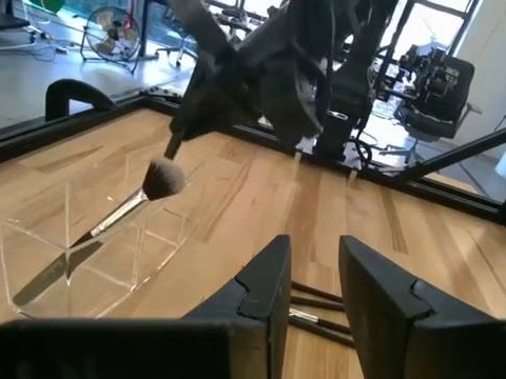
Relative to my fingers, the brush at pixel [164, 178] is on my left.
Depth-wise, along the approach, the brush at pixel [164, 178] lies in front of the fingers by 134 millimeters.
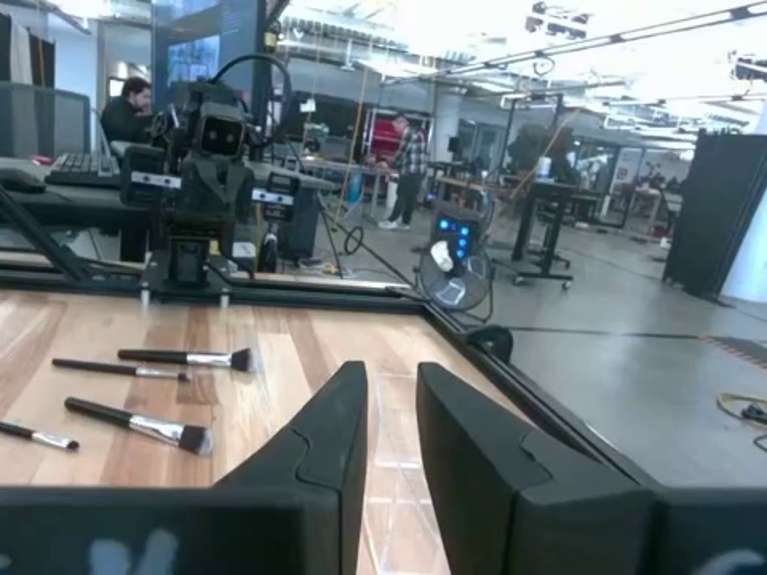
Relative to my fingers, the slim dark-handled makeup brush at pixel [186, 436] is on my left.
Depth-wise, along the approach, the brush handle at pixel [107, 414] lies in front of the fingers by 270 millimeters.
